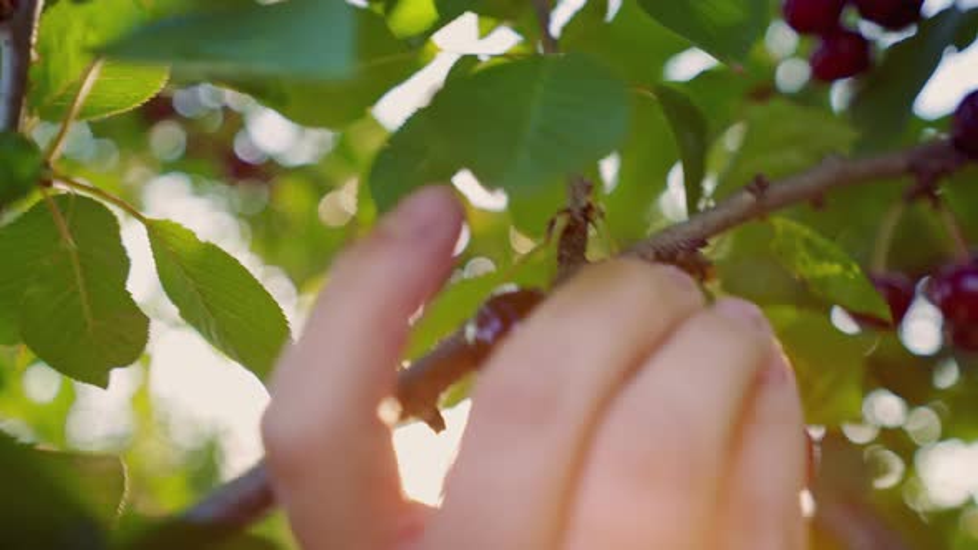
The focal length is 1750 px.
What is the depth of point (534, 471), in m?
0.362
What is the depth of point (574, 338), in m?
0.374
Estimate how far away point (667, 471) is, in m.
0.360
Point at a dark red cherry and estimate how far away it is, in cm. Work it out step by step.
Location: (503, 315)
Opposite edges: (469, 340), (539, 290)
Apparent span = √((539 − 469)² + (340 − 290)²) = 86 px
Actual span ≈ 2.1 cm
Depth = focal length × actual span ÷ apparent span = 1750 × 2.1 ÷ 86 = 42.7 cm
